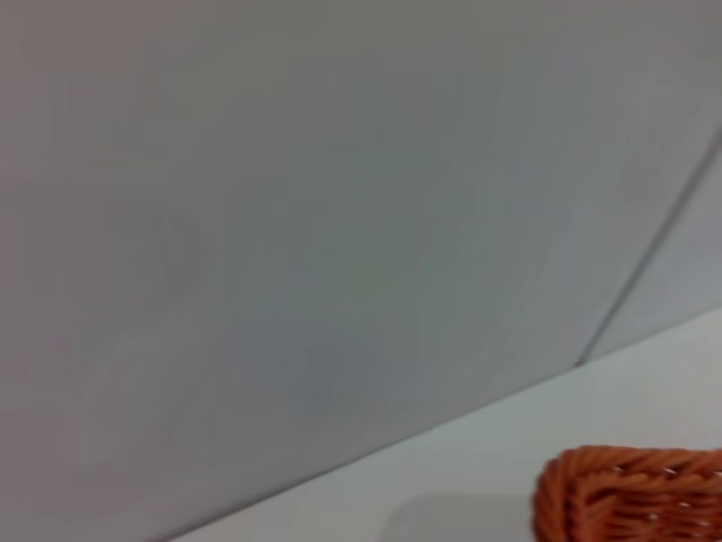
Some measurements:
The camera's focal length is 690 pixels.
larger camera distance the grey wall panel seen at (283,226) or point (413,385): point (413,385)
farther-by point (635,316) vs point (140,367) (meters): 0.194
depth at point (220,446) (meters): 0.264
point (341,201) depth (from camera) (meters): 0.204
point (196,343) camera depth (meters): 0.214
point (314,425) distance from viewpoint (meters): 0.290
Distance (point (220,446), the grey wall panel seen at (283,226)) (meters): 0.107
